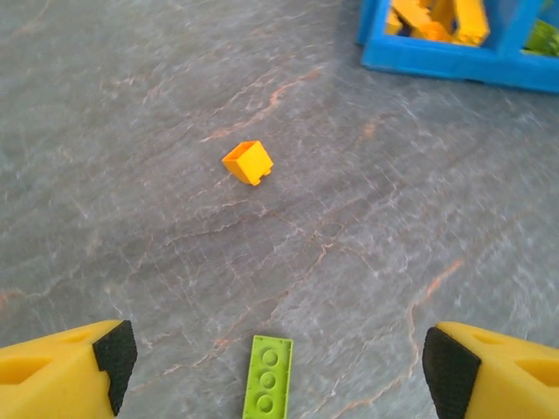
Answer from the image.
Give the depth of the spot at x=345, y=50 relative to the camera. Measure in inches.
approximately 17.2 inches

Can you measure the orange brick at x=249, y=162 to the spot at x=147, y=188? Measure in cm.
approximately 10.3 centimeters

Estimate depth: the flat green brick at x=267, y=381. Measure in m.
approximately 0.264 meters

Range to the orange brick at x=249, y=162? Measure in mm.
approximately 326 millimeters

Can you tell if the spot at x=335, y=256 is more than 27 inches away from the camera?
nope

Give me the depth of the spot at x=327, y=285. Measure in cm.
approximately 30.9 centimeters

